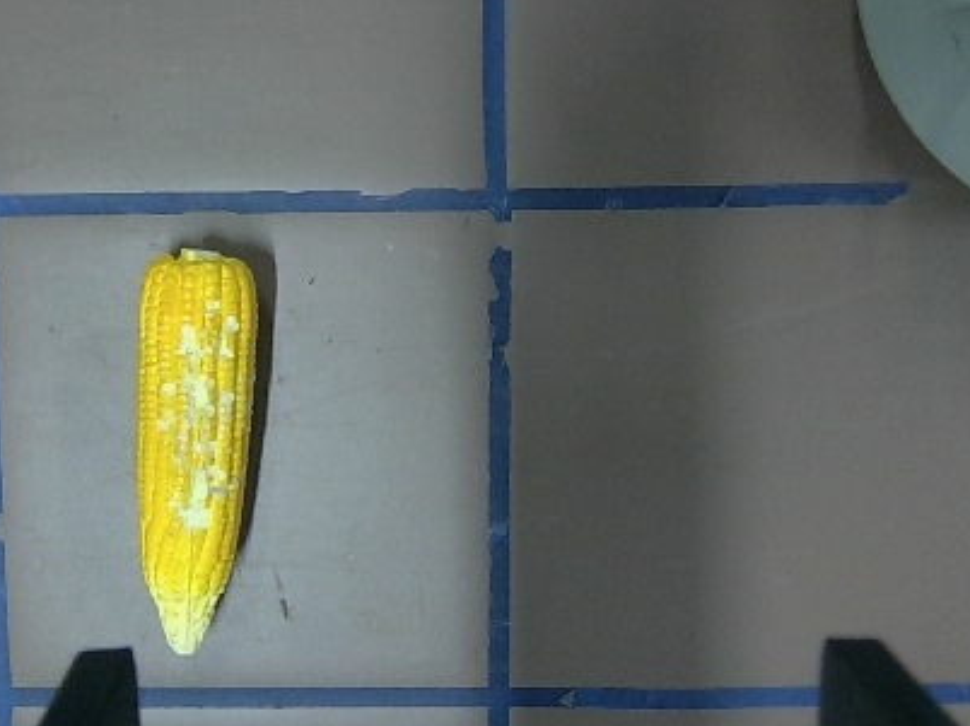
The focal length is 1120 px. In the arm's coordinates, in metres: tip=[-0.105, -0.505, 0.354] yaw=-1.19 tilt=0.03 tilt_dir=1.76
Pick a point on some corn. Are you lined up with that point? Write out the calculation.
Corn: pixel (196, 295)
Spot straight below the gripper: (430, 314)
Offset right in the picture ≈ -0.101 m
Offset up in the picture ≈ 0.015 m
Picture right, in the arm's axes = (cos(yaw), sin(yaw)) = (cos(-1.19), sin(-1.19)) = (0.372, -0.928)
Picture up, in the arm's axes = (-sin(yaw), cos(yaw)) = (0.928, 0.372)
Move = offset right × picture right + offset up × picture up = -0.101 × (0.372, -0.928) + 0.015 × (0.928, 0.372) = (-0.024, 0.099) m
Target = tip + move = (-0.105, -0.505) + (-0.024, 0.099) = (-0.129, -0.406) m
Length of the move = √((-0.024)² + 0.099²) = 0.102 m
Lined up (within 0.02 m)? 0.102 ≥ 0.02, so no
